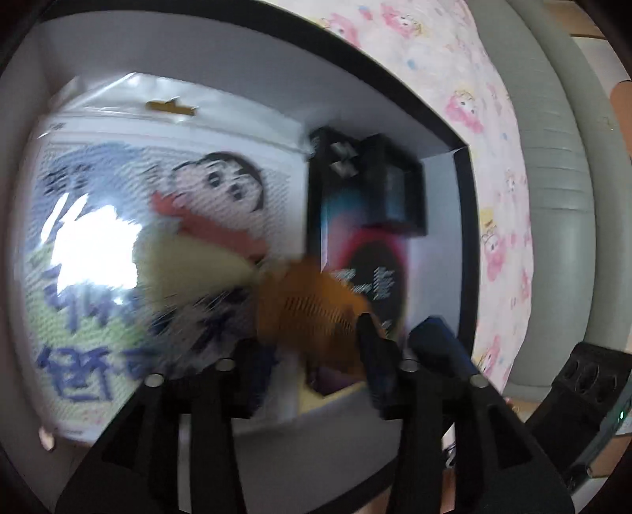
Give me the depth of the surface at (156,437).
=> 1.7 inches, roughly.
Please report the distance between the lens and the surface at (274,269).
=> Around 4.8 inches.
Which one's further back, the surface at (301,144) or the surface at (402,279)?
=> the surface at (402,279)
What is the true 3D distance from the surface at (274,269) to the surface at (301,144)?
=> 3.2 inches
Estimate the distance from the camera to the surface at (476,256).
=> 6.1 inches, roughly.
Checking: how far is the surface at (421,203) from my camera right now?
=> The camera is 7.5 inches from the surface at (421,203).
